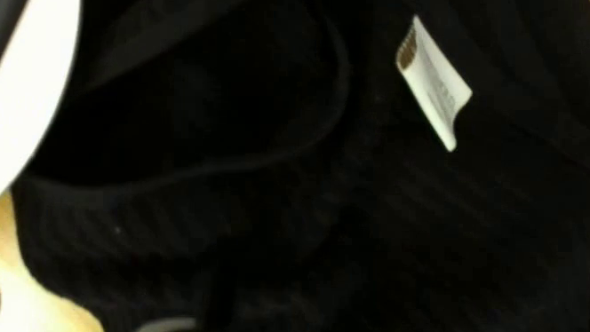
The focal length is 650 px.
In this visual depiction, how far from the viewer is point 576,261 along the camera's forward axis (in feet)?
0.772

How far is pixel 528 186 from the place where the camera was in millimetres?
245

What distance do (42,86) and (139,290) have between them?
79 mm

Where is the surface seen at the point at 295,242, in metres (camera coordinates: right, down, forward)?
(0.000, 0.029, 0.243)

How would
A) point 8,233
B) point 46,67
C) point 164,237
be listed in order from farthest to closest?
point 8,233
point 164,237
point 46,67

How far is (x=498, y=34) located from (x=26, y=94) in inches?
6.68

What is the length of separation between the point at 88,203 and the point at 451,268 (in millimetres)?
136

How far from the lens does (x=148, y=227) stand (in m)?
0.238

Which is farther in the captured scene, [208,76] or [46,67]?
[208,76]

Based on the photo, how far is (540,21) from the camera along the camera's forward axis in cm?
25.2

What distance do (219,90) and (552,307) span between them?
14.8 centimetres

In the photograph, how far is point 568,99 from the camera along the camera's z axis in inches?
9.98

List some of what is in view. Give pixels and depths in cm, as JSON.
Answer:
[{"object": "cloth", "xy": [391, 225], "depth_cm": 25.0}]

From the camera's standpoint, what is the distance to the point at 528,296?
9.18 inches

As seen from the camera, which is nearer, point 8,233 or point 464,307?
point 464,307

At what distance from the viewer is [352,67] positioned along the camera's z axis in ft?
0.816

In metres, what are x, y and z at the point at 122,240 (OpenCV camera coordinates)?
(-0.063, 0.027, 0.239)

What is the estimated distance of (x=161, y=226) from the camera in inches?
9.36
